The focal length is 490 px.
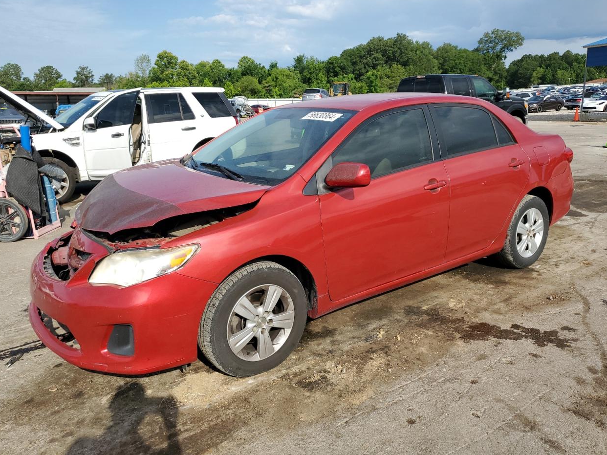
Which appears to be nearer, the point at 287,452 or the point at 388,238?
the point at 287,452

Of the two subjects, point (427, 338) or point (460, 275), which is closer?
point (427, 338)

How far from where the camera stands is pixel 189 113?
362 inches

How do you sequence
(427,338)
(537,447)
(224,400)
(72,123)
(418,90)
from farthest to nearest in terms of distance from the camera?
(418,90) → (72,123) → (427,338) → (224,400) → (537,447)

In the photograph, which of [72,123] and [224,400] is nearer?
[224,400]

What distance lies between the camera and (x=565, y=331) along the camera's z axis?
142 inches

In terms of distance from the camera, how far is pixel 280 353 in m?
3.18

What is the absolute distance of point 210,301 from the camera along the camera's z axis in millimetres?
2848

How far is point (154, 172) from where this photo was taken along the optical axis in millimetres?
3860

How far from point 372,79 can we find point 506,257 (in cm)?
7295

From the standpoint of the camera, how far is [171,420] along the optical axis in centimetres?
272

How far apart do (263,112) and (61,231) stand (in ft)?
13.2

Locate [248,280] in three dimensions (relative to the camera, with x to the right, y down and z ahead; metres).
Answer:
(-0.33, 0.31, 2.91)

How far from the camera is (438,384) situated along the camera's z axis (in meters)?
2.99

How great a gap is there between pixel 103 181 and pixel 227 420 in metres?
2.29

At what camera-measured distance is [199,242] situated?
2.79m

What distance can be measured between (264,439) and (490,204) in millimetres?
2730

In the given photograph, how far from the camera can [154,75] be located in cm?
7853

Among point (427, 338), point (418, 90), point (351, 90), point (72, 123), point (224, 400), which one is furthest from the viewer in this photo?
point (351, 90)

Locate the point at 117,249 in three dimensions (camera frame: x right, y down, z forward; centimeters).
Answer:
(-108, 13, 288)

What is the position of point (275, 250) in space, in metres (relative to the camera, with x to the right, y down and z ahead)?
(-0.17, 0.14, 3.01)

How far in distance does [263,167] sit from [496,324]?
2.12 meters

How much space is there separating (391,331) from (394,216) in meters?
0.86
